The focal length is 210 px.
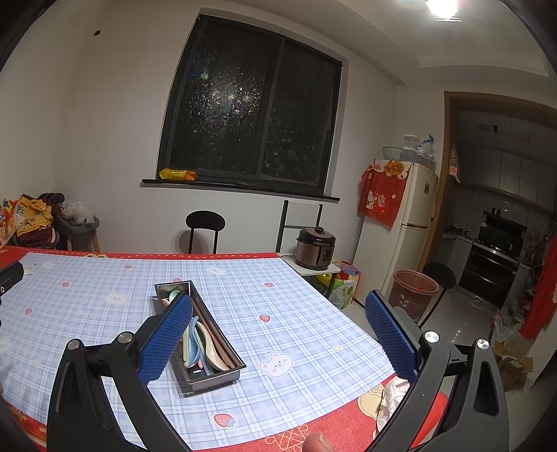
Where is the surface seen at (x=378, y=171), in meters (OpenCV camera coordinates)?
(0.907, -0.529, 1.704)

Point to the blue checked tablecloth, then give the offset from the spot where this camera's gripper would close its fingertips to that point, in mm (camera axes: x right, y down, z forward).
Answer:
(279, 313), offset (4, 162, 363)

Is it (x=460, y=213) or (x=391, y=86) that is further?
(x=460, y=213)

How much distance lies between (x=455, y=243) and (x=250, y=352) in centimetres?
339.3

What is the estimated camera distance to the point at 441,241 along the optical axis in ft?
6.927

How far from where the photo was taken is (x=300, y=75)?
4.850 feet

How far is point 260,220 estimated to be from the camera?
1607mm

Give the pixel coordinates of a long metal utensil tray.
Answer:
(223,374)

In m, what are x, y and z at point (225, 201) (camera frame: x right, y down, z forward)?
(-0.359, -0.209, 1.445)

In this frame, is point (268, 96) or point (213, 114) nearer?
point (213, 114)

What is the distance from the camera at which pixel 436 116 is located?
1480 millimetres

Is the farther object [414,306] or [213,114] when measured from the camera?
[213,114]

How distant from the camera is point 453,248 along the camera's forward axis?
2.412m

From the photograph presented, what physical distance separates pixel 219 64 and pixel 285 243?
1.535 meters

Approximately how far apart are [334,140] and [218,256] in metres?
1.553

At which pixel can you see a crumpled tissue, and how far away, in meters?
(392, 395), 0.247 meters

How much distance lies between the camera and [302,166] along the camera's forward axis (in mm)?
1788

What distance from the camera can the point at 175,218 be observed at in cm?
132.3

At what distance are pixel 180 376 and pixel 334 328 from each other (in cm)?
34.8

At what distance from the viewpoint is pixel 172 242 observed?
1.352m
